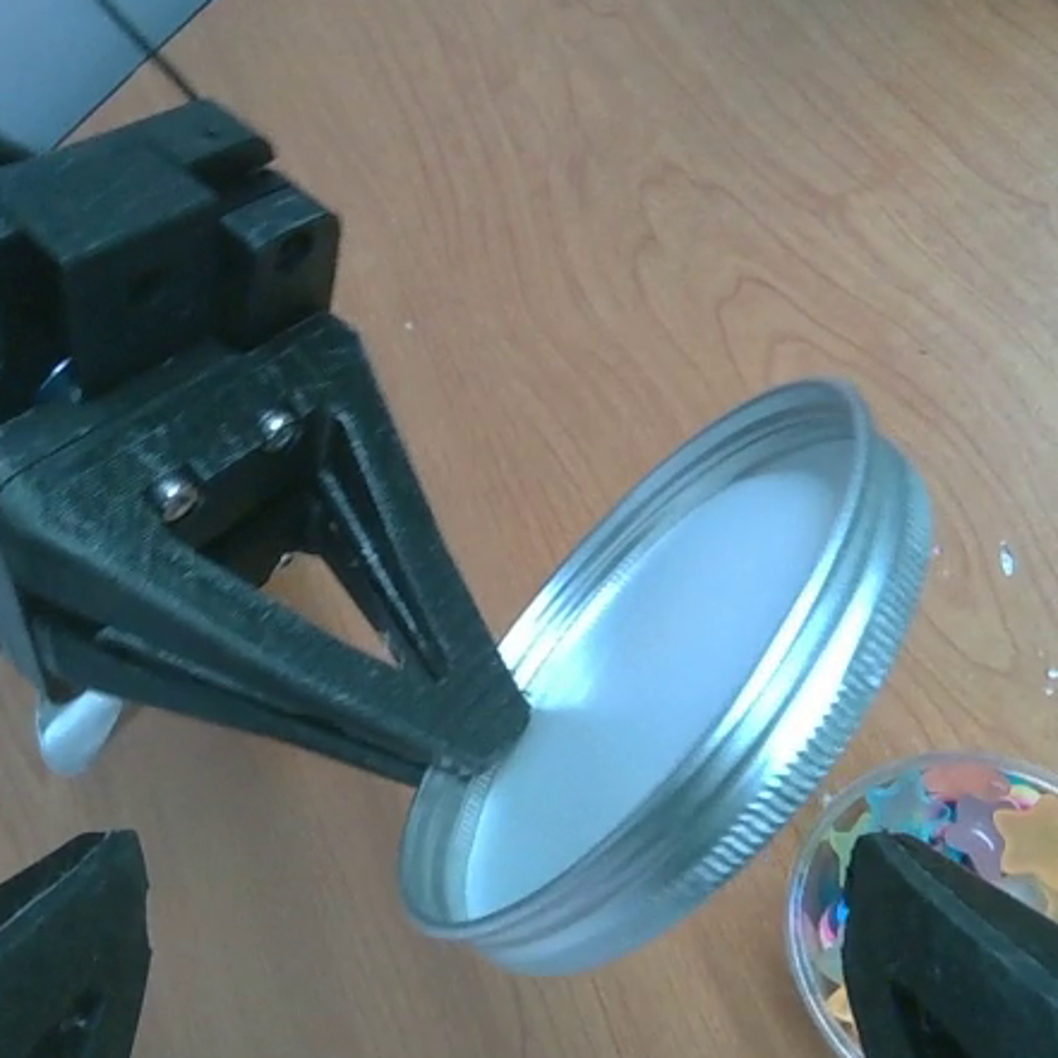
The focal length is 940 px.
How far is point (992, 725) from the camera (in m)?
0.268
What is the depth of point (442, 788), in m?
0.145
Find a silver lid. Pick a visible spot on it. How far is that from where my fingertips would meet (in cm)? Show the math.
Where the fingertips would meet: at (499, 897), depth ≈ 9.5 cm
Silver lid: at (701, 660), depth ≈ 13.0 cm
Ahead = object depth - fingertip depth = 13.0 - 9.5 = 3.5 cm
Right of the fingertips ≈ 2.8 cm
Down from the fingertips ≈ -2.0 cm
Distance = sqrt(ahead^2 + right^2 + down^2) = sqrt(3.5^2 + 2.8^2 + (-2.0)^2) = 4.9 cm
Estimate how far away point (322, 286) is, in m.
0.161
